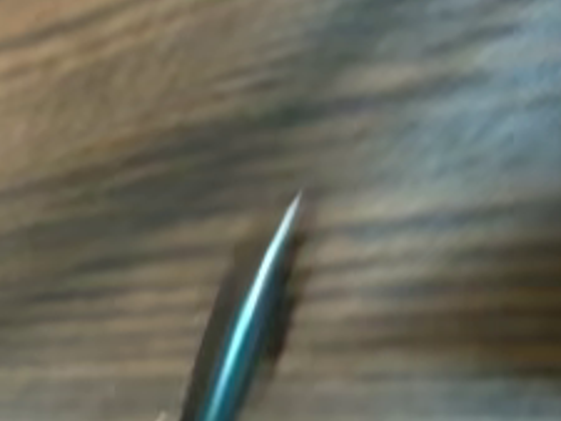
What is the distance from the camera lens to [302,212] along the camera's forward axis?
113mm

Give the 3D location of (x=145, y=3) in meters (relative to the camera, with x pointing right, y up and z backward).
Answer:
(-0.019, 0.029, -0.116)

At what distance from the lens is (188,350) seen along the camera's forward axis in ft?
0.42

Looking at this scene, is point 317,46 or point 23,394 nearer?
point 317,46

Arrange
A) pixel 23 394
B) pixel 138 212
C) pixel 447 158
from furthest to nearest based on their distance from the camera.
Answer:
1. pixel 23 394
2. pixel 138 212
3. pixel 447 158

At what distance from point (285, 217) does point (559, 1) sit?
44mm

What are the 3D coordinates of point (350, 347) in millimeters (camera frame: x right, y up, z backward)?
(9, -19, -115)

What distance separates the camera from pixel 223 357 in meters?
0.12

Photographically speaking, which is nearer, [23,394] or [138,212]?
[138,212]

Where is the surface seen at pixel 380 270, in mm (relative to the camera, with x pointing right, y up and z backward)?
(13, -8, -111)

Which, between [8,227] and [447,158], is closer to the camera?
[447,158]

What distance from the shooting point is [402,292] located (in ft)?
0.36

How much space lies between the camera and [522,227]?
10.2 centimetres

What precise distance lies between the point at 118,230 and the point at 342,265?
0.04 m

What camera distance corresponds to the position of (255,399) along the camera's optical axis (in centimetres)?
12.4

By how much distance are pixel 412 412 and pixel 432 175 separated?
0.03 metres

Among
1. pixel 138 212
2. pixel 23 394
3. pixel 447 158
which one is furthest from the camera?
pixel 23 394

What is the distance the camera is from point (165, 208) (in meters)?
0.12

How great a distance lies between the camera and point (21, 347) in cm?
14.3

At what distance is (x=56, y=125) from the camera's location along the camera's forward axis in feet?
0.42

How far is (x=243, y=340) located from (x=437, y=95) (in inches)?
1.82

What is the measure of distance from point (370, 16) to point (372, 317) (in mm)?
40
